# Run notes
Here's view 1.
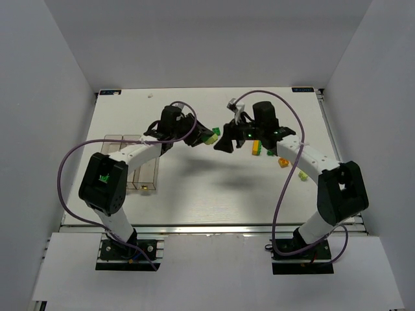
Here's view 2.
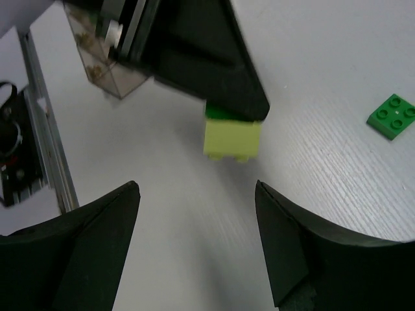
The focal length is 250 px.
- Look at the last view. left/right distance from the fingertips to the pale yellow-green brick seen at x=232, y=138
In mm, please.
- I'd say 21 millimeters right.
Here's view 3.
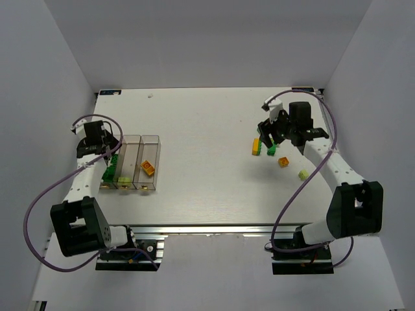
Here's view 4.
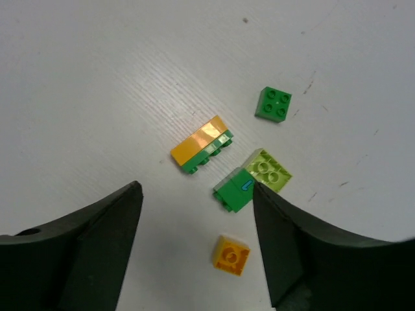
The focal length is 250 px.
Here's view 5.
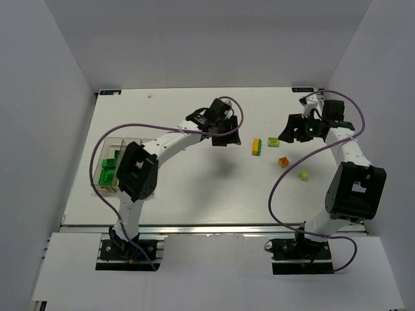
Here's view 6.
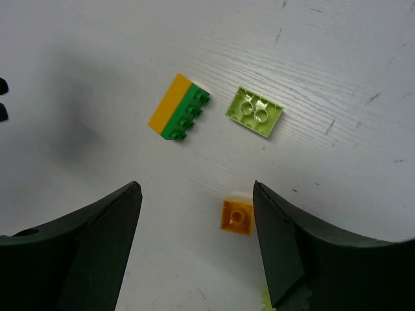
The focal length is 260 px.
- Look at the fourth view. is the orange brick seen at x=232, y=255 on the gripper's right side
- Yes.
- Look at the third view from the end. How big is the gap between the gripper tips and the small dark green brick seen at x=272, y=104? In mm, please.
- Close to 177 millimeters.
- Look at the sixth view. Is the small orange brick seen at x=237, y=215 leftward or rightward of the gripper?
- The small orange brick seen at x=237, y=215? right.
